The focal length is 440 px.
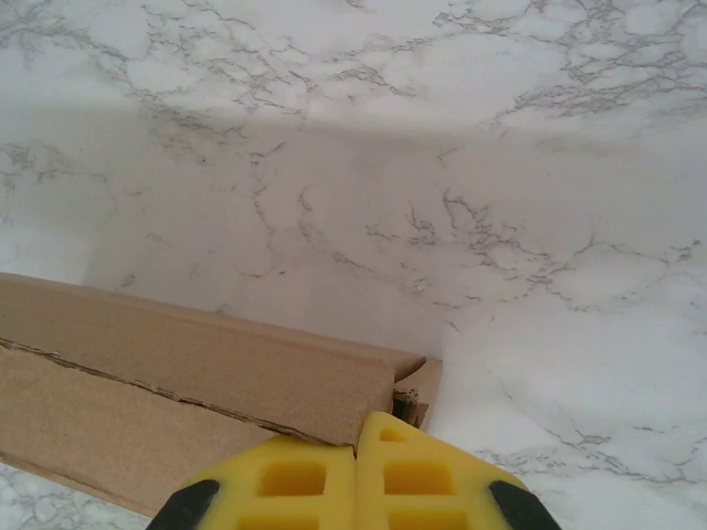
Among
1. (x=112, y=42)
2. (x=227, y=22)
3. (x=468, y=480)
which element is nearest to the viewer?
(x=468, y=480)

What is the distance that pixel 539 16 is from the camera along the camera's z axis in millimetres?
296

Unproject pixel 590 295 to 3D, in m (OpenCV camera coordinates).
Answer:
(0.140, 0.016, 0.255)

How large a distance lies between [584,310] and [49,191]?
16.80 inches

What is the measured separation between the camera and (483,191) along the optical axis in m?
0.282

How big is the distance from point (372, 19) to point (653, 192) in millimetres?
230

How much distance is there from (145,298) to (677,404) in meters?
0.351

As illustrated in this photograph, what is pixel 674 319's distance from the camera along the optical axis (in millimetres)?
242

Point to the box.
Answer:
[166,364]

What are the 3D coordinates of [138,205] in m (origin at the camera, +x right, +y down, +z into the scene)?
(-0.172, -0.050, 0.347)

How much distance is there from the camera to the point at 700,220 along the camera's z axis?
0.248 m

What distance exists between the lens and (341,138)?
31.4cm

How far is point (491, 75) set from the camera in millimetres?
296

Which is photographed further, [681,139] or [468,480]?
[681,139]

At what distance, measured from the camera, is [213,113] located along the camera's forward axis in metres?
0.346

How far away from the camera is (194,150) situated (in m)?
0.343

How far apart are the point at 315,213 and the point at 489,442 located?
18.5cm

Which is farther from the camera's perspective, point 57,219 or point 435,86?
point 57,219
